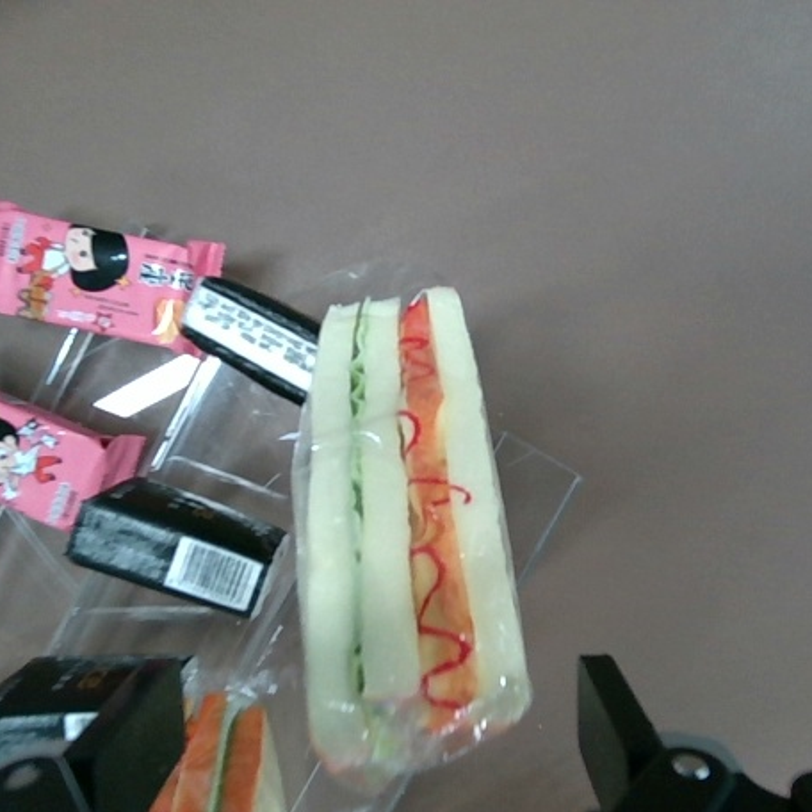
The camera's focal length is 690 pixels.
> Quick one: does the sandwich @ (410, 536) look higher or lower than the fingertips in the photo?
Higher
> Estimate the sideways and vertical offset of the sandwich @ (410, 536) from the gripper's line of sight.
Right: 0.005 metres and up: 0.022 metres
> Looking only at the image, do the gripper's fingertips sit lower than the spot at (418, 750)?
No
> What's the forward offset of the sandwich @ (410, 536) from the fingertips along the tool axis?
About 0.026 metres
